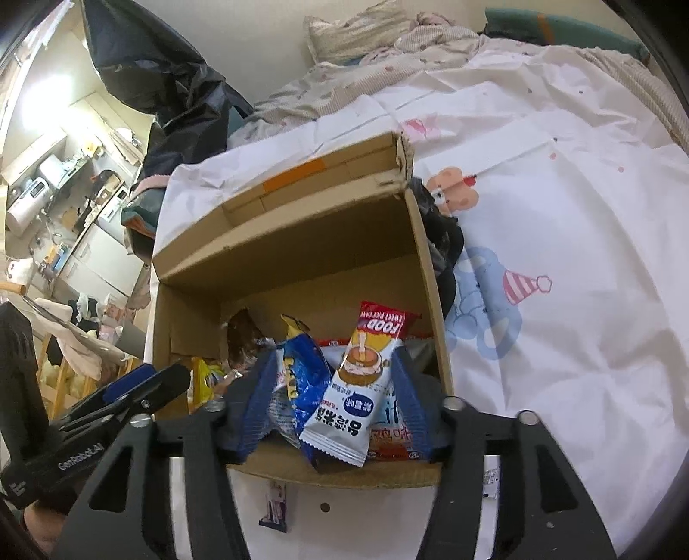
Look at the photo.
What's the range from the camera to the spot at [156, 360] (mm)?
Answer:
roughly 237 millimeters
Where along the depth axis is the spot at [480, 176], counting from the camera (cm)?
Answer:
roughly 29.5 centimeters
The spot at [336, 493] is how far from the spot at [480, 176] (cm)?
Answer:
roughly 40.4 centimeters
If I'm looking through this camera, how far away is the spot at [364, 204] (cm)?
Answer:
roughly 17.5 centimeters
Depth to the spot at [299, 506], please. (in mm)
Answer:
roughly 194 millimeters
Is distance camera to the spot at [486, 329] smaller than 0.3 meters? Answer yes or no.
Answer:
yes
